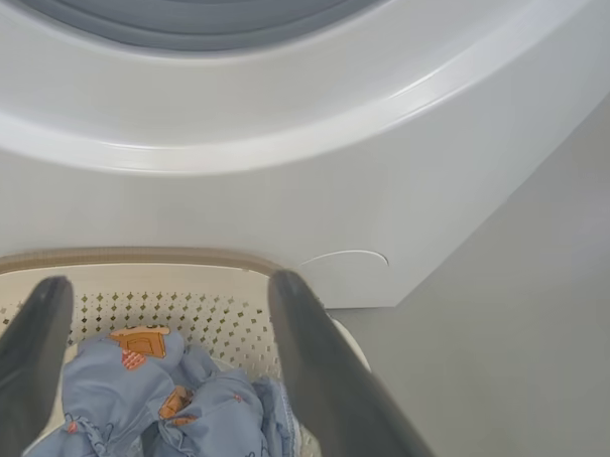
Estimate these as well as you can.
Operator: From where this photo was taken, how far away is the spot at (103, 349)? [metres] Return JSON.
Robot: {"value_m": 0.353}
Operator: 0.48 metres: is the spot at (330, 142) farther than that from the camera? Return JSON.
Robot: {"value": false}
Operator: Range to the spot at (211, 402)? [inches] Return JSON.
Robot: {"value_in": 14.0}
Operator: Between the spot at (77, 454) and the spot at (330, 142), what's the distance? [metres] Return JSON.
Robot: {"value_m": 0.257}
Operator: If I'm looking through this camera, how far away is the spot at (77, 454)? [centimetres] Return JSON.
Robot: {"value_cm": 29.9}
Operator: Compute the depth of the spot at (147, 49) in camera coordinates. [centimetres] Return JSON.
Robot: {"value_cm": 25.3}
